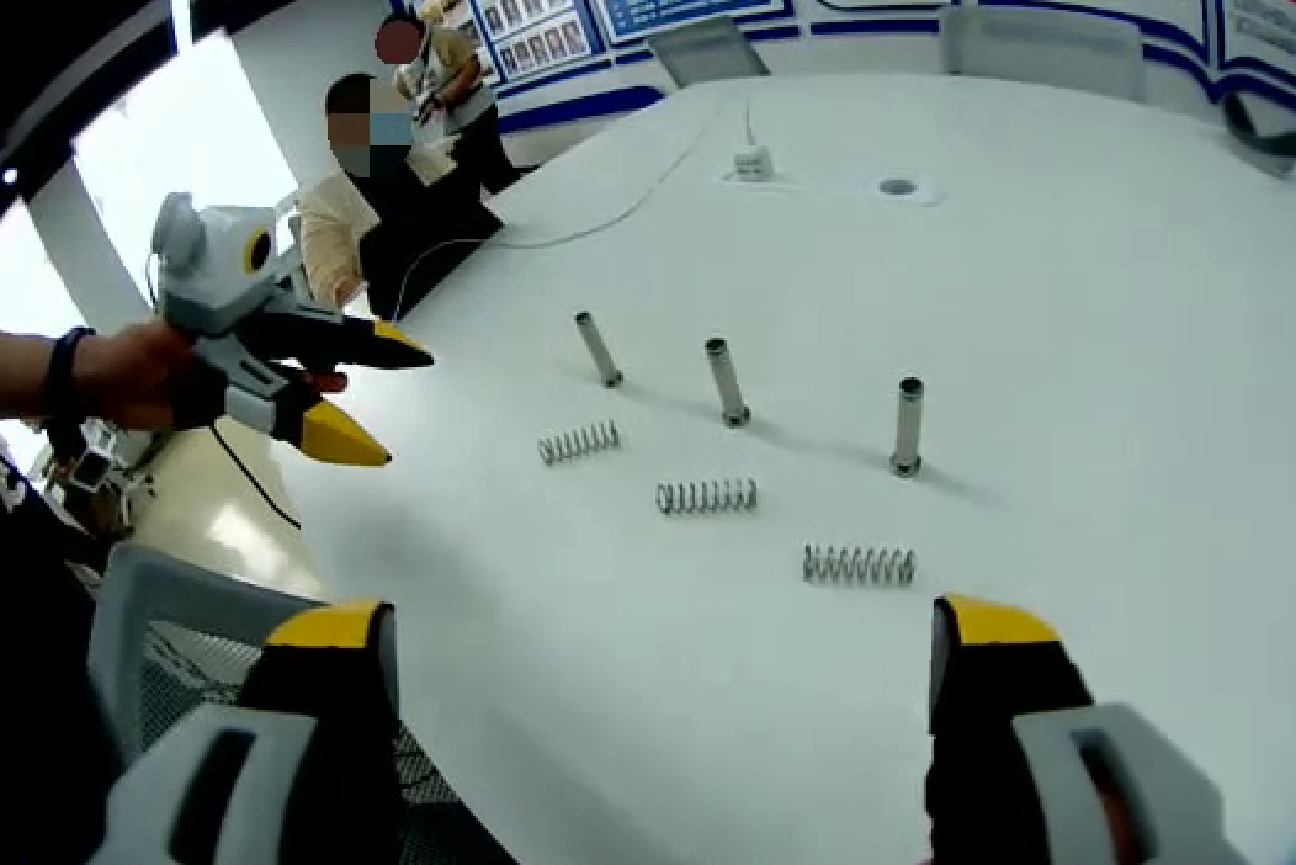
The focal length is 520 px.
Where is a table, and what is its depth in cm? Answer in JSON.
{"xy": [607, 272], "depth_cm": 49.8}
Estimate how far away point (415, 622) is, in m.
0.249
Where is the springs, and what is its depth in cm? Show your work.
Position in the image: (705, 496)
Edges: (656, 496), (757, 496)
Apparent size = 757 - 656 = 101 px
True size: about 5.4 cm
Depth = focal length * true size / apparent size = 520 * 5.4 / 101 = 27.8 cm
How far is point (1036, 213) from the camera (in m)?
0.374
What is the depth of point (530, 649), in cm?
22.3
